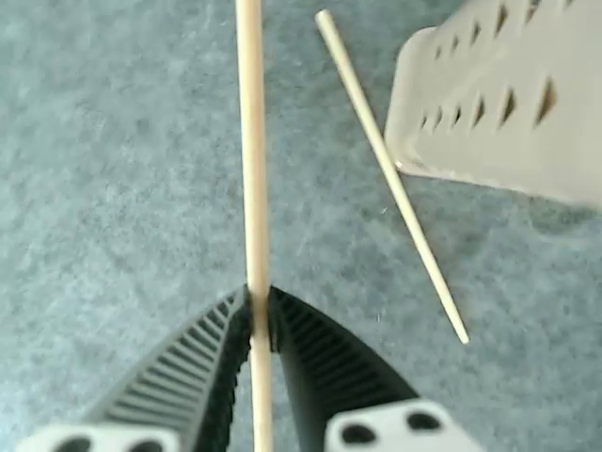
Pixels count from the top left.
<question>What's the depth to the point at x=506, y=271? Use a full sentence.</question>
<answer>The range from the camera to the point at x=506, y=271 is 24.0 cm.</answer>
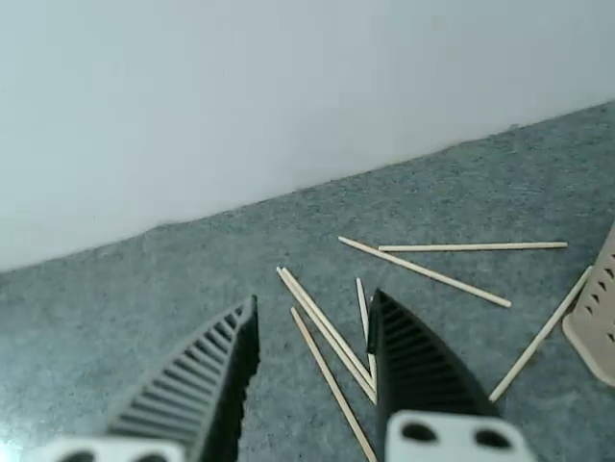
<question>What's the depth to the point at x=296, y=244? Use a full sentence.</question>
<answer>The range from the camera to the point at x=296, y=244 is 50.7 cm.</answer>
